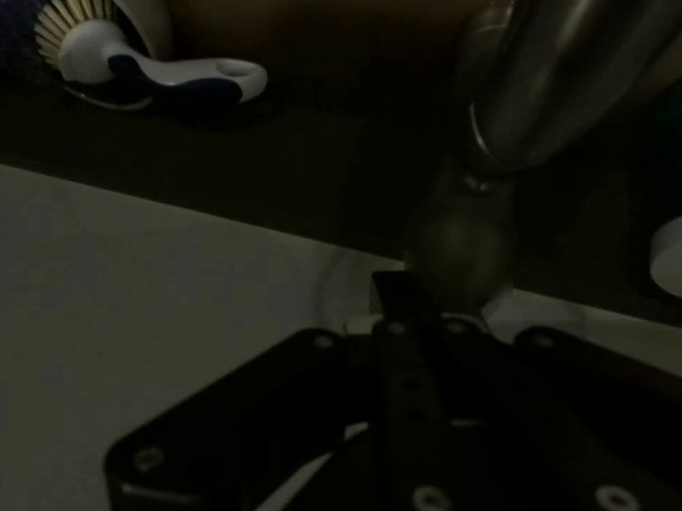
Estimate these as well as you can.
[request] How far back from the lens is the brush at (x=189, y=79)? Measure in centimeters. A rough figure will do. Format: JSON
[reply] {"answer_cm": 34}
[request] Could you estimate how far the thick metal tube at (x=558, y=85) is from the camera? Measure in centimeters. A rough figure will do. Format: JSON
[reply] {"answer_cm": 12}
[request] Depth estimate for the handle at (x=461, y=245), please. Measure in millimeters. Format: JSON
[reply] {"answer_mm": 230}
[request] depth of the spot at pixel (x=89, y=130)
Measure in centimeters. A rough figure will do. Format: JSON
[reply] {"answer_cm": 42}
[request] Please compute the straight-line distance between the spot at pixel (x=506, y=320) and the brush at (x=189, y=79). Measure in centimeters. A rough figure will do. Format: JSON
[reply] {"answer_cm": 26}
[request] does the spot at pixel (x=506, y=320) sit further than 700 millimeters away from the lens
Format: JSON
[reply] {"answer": false}
